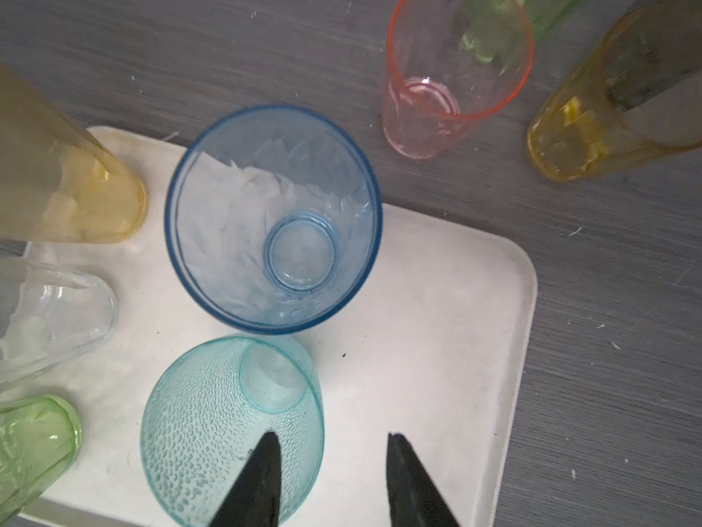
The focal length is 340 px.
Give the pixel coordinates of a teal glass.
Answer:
[233,433]

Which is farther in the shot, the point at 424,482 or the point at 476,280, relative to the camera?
the point at 476,280

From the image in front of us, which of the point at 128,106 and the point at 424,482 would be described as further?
the point at 128,106

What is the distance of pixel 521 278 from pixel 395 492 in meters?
0.23

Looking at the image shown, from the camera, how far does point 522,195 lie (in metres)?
0.28

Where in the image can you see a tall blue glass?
[273, 219]

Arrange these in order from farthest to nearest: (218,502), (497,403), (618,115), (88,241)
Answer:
1. (497,403)
2. (88,241)
3. (618,115)
4. (218,502)

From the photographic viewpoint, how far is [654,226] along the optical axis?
28.0 cm

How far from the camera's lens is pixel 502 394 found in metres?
0.26

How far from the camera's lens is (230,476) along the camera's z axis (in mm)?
160

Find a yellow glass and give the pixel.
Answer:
[626, 103]

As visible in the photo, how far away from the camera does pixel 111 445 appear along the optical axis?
25.0cm

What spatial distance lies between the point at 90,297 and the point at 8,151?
11.2 centimetres

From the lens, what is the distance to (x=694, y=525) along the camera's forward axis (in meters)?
0.26

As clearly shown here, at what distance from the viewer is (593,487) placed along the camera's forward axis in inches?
10.36

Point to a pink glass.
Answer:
(456, 56)

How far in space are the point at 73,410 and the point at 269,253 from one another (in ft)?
0.59

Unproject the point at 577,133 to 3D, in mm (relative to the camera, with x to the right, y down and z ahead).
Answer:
(148, -79, 222)

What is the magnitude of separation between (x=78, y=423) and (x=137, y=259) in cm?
11.9

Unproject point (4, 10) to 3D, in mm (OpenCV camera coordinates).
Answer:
(-285, -194, 267)

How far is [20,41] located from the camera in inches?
10.47
